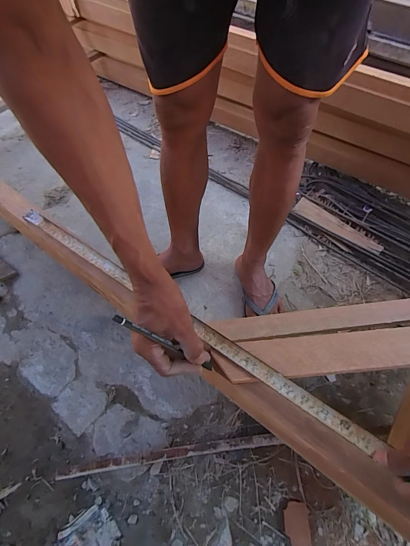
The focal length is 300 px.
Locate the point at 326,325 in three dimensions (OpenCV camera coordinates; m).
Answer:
(0.221, 0.096, 0.547)

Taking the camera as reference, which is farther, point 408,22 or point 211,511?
point 408,22

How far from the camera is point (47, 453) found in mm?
682

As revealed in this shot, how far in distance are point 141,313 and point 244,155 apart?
1011 millimetres

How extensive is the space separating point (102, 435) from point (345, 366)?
0.578 m

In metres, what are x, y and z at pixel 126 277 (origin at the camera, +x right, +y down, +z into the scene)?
(-0.125, 0.007, 0.478)

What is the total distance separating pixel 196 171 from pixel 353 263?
1.880ft

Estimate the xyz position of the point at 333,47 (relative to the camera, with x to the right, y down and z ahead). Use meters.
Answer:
(0.183, -0.321, 0.428)

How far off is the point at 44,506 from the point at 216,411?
1.332 ft

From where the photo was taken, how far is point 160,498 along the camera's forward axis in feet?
2.091

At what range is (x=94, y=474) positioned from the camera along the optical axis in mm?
657

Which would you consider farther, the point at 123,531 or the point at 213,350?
the point at 123,531

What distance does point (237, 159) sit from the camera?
1.188 m

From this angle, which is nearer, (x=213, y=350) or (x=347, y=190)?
(x=213, y=350)

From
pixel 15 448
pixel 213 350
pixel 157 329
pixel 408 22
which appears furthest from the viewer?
pixel 408 22

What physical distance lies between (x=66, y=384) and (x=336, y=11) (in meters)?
0.888

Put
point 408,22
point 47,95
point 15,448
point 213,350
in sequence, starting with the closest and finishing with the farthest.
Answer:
1. point 47,95
2. point 213,350
3. point 15,448
4. point 408,22

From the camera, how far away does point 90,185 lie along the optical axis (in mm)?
311

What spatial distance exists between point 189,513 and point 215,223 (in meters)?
0.784

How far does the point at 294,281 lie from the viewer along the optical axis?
90.2 cm

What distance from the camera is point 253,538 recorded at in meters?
0.610

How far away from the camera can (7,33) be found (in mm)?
241

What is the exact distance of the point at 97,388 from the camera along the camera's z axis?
2.459ft
